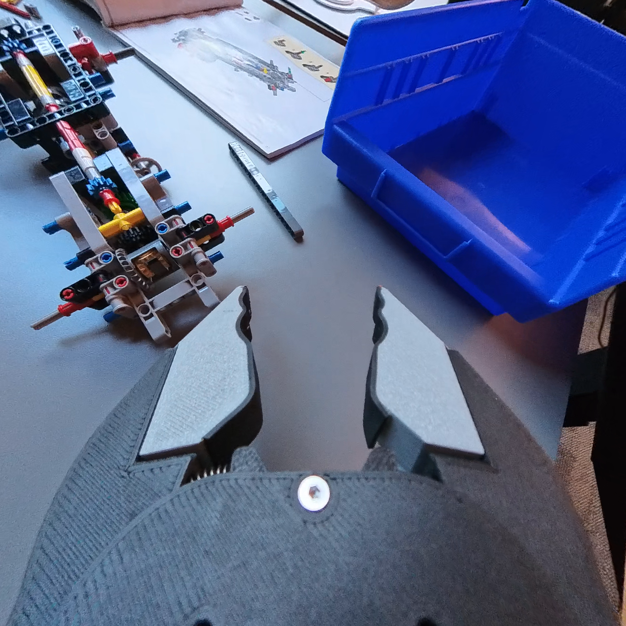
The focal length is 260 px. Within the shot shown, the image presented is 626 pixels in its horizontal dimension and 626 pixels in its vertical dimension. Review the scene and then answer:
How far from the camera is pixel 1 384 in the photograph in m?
0.137

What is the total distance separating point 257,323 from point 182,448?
0.383 feet

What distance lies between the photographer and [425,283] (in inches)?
8.38

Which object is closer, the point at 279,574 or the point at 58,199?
the point at 279,574

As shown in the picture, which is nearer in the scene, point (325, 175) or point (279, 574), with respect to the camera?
point (279, 574)

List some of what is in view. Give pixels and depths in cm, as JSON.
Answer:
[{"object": "long dark beam", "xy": [266, 191], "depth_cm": 21.9}]

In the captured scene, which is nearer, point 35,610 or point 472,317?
point 35,610

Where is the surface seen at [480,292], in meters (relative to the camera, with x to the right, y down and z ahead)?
(0.125, -0.015, 0.196)

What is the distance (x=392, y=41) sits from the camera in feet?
0.615

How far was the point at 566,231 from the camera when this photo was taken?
0.875 feet

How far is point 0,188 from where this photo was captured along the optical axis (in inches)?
7.37

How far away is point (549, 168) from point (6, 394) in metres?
0.527

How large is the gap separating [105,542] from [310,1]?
65.8cm

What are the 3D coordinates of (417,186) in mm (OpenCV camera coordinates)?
(73, -88, 183)

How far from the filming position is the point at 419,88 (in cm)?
24.4

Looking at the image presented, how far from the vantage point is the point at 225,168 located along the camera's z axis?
0.233m

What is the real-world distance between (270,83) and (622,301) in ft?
1.339

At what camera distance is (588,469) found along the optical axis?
0.319 m
